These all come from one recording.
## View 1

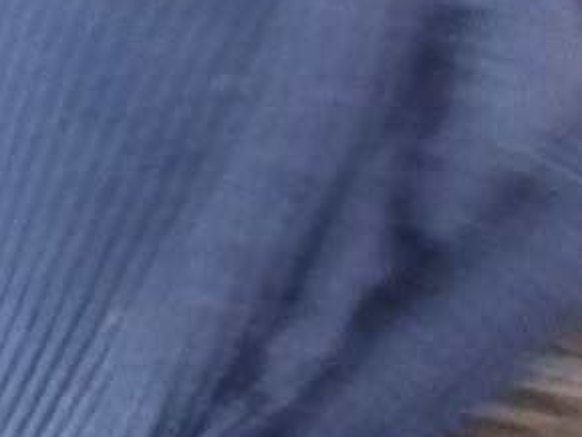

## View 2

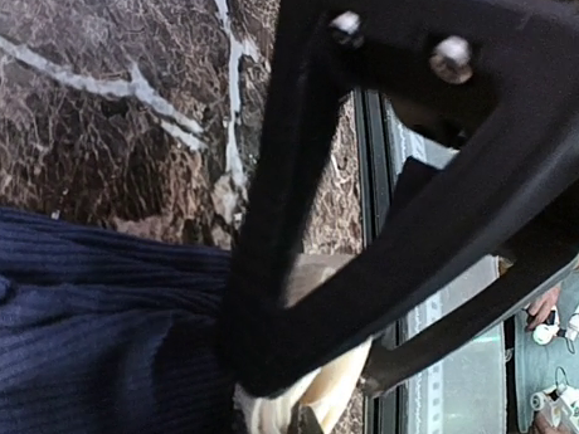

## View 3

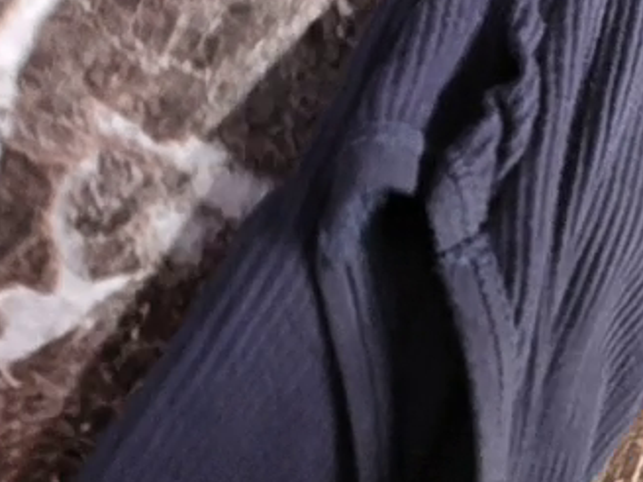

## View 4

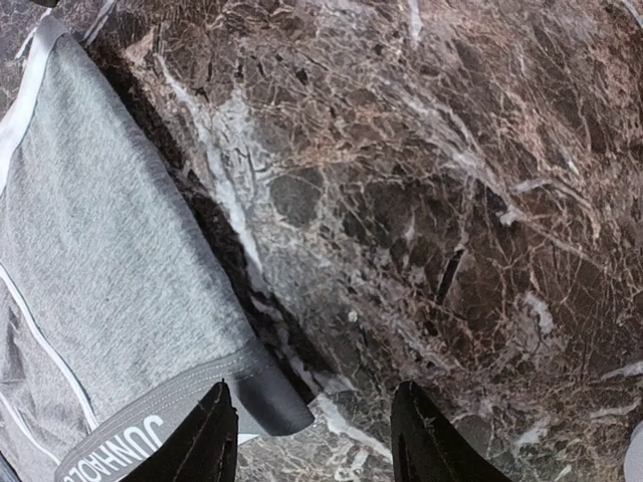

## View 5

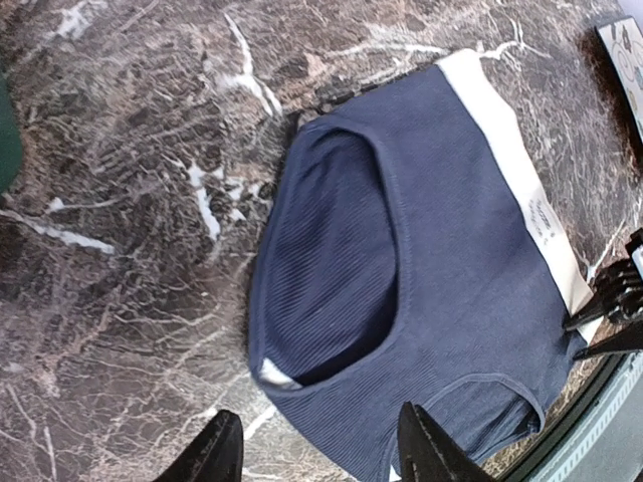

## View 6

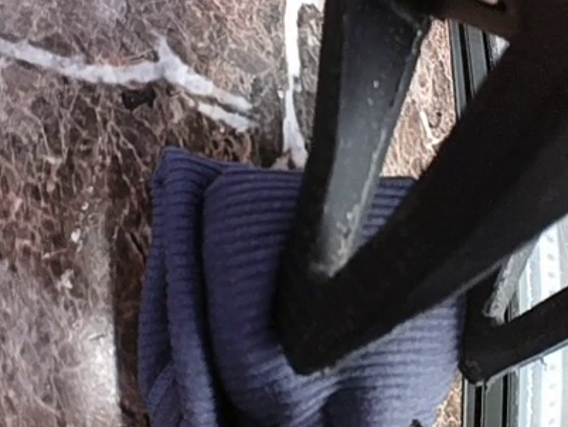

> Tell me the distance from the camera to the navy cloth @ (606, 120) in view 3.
9 centimeters.
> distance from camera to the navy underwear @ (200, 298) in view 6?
9 centimeters.
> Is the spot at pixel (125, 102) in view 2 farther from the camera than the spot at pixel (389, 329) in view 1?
Yes.
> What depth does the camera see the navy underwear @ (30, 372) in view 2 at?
6 centimeters.
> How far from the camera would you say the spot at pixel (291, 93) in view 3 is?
9 centimeters.
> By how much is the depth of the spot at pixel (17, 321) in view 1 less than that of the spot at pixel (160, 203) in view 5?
7 centimeters.
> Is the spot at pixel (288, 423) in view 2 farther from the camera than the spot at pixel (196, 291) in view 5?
No.
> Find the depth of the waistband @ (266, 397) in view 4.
10 centimeters.
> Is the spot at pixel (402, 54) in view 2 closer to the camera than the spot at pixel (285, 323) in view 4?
Yes.
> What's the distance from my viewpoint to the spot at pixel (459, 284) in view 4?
9 centimeters.
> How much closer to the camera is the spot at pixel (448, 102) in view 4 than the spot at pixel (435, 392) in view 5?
12 centimeters.
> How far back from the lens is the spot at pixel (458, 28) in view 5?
21 centimeters.
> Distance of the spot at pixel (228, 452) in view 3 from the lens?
8 centimeters.
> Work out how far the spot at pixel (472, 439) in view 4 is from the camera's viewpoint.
9 centimeters.
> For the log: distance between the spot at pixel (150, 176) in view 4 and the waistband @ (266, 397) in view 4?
8 centimeters.
